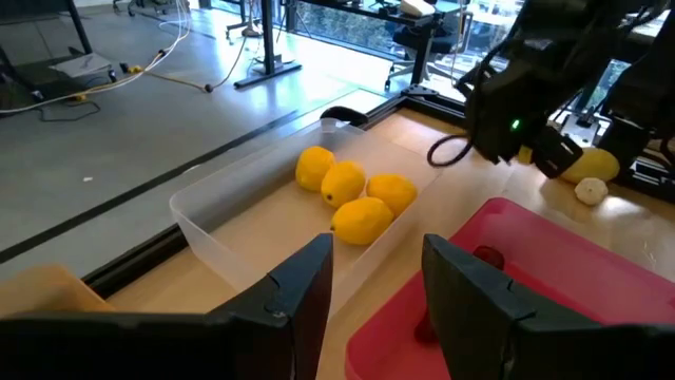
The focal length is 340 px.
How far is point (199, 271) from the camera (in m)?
0.340
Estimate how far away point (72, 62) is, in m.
2.441
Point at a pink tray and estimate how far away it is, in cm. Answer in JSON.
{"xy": [567, 269], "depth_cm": 34.1}
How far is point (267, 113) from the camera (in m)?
2.426
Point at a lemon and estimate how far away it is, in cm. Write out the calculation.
Position in the image: (364, 216)
Endpoints: (342, 239), (381, 200)
Size in pixels = sqrt((381 - 342)^2 + (239 - 200)^2) = 55 px
Real size ≈ 6.0 cm
Distance from the camera = focal length * real size / size in pixels = 340 * 6.0 / 55 = 37.1 cm
